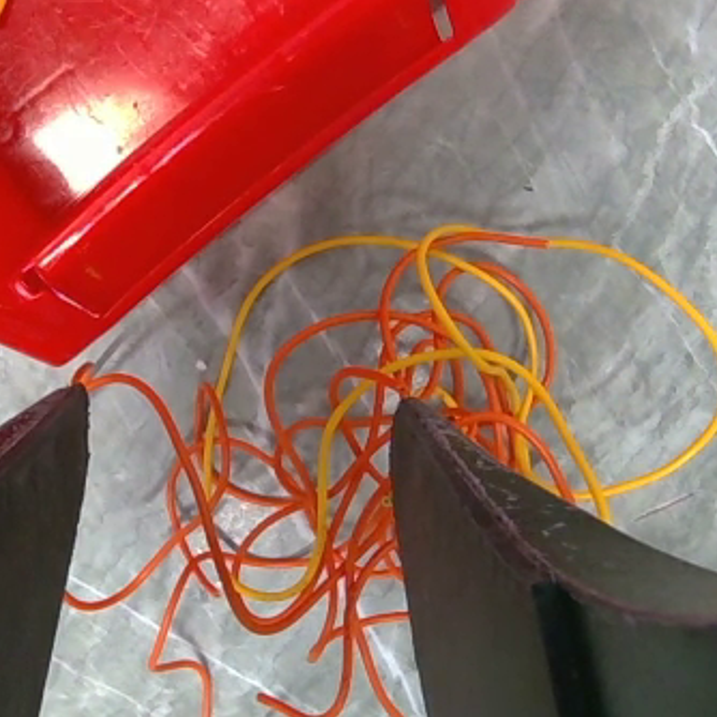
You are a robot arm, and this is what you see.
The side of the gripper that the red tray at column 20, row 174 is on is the left.
